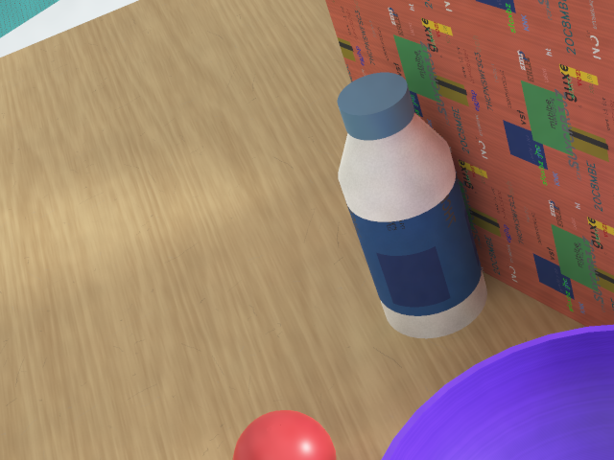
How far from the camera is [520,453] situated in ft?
1.512

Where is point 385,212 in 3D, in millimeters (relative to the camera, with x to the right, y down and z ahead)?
(33, -8, 500)

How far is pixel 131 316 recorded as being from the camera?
621 mm

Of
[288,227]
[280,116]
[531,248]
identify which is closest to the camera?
[531,248]

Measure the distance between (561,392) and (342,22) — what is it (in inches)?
7.50

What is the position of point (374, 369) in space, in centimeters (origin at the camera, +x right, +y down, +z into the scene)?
(3.1, 6.4, 54.2)

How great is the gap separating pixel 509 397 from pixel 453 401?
2.4 cm

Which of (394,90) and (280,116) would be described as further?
(280,116)

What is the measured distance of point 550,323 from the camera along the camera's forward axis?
1.747 feet

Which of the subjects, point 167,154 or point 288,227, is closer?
point 288,227

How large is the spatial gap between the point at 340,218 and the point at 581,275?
0.548 ft

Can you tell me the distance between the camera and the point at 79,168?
29.47 inches

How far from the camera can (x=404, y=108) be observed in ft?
1.590

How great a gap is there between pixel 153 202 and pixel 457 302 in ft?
0.754

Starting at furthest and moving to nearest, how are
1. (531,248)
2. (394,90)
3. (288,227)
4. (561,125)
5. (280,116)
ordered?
(280,116) > (288,227) > (531,248) > (394,90) > (561,125)

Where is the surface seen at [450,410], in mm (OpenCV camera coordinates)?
(55, 69, 454)

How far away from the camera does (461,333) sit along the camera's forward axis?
544 mm

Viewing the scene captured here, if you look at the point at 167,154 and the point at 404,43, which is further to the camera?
the point at 167,154

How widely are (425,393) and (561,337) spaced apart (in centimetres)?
8.7

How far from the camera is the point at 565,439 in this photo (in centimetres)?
46.1

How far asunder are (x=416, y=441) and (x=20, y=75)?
531 millimetres

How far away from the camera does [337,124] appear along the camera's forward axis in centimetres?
70.3

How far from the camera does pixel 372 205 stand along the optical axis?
50.0cm
